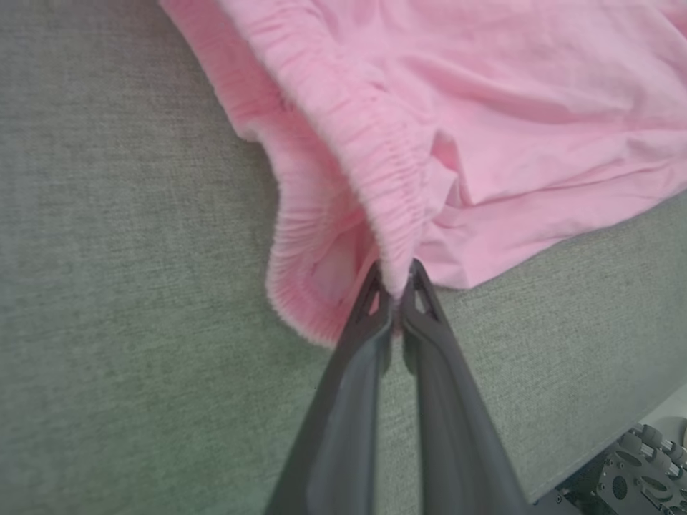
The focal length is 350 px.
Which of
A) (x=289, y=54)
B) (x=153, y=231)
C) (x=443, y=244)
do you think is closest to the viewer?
(x=289, y=54)

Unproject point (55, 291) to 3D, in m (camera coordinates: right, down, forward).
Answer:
(-0.080, 0.009, 0.103)

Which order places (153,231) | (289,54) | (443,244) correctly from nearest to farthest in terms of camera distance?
(289,54) → (153,231) → (443,244)

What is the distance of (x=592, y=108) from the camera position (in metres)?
0.158

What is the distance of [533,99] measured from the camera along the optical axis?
14.9cm

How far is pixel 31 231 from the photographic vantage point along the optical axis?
4.08 inches

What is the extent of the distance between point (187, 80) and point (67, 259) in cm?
6.9

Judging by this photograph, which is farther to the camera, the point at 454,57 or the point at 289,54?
the point at 454,57

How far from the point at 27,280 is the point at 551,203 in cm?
19.9

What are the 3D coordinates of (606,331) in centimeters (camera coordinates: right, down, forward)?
(13.5, 3.9, 16.4)

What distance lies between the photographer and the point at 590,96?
6.18 inches

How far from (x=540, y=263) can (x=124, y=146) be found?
17.5 cm

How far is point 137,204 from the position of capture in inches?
4.43

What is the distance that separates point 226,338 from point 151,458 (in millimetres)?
38

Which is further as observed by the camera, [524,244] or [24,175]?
[524,244]

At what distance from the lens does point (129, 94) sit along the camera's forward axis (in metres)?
0.118

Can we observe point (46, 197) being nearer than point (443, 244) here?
Yes

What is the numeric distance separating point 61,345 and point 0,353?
0.014 meters

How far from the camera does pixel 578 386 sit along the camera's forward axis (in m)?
0.154

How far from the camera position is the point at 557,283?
0.526 feet

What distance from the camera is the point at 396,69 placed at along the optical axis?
5.36 inches

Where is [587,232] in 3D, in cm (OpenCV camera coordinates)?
(12.8, -1.3, 16.8)

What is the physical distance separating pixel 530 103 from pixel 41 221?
0.189 metres
